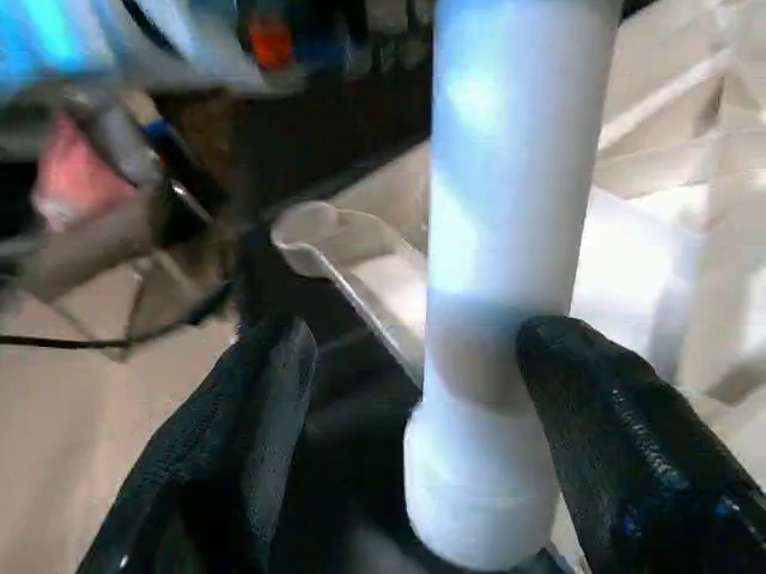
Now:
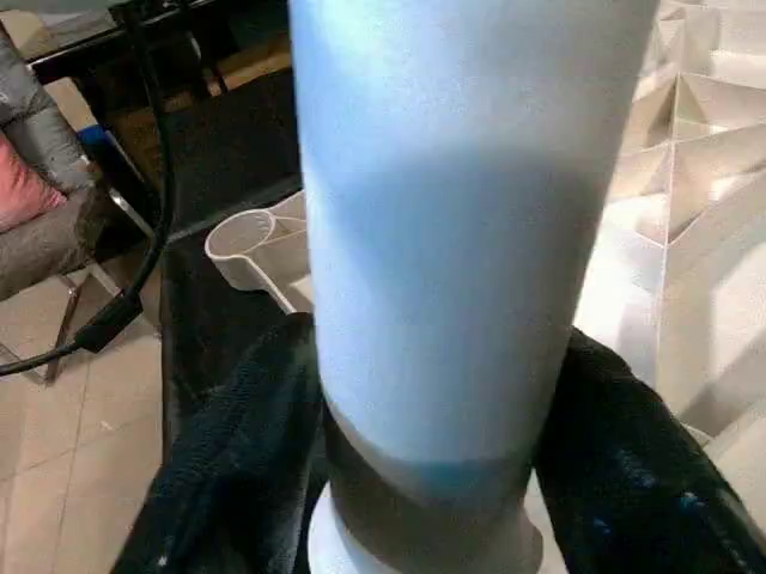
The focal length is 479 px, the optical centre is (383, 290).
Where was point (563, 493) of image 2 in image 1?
on the gripper
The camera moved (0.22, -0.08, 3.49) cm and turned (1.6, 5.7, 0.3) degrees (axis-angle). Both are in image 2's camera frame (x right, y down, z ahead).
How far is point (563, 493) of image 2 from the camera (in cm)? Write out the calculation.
Same point in image 1: it moves with the camera, so can't triangulate
Estimated depth ≈ 7.6 cm
